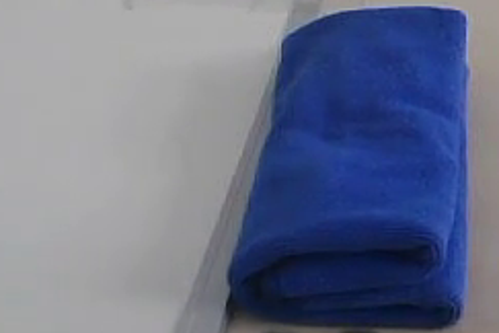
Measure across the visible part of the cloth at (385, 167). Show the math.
Actual size ≈ 8.0 cm
Edge pixels: (260, 166), (468, 168)
Size in pixels = √((468 − 260)² + (168 − 166)²) = 208 px
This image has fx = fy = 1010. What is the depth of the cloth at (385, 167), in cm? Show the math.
Depth = focal length × actual size / size in pixels = 1010 × 8.0 / 208 = 38.8 cm
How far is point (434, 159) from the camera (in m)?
0.376
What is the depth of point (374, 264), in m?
0.340
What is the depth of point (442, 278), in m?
0.339
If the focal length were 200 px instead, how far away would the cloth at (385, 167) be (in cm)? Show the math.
Depth = focal length × actual size / size in pixels = 200 × 8.0 / 208 = 7.7 cm
